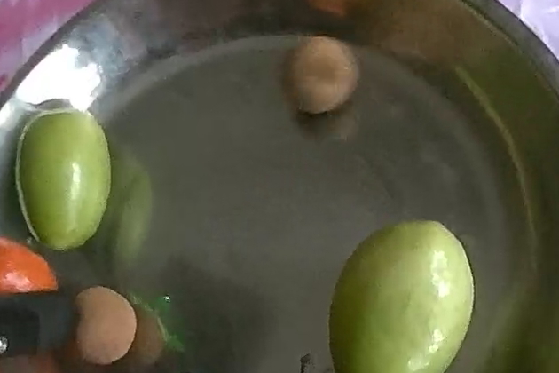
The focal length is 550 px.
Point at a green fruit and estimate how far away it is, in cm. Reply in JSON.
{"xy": [402, 315], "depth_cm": 13.7}
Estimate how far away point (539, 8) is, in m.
0.186
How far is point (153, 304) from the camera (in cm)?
19.5
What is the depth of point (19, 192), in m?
0.197
